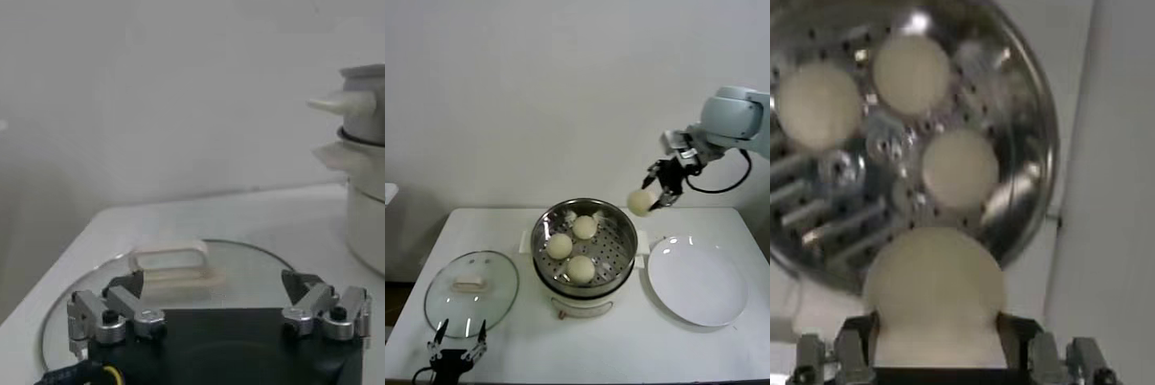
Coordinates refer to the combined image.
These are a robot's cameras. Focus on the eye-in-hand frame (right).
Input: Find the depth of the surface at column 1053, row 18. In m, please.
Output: It's about 0.739 m away.
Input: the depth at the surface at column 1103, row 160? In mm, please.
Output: I'd say 642 mm.
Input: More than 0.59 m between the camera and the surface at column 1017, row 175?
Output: no
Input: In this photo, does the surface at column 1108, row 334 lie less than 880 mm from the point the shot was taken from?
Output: yes
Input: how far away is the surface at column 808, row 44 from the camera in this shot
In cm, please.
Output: I'd say 42.1 cm.
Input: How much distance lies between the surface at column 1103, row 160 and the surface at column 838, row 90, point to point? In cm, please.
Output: Straight line: 38.2 cm.
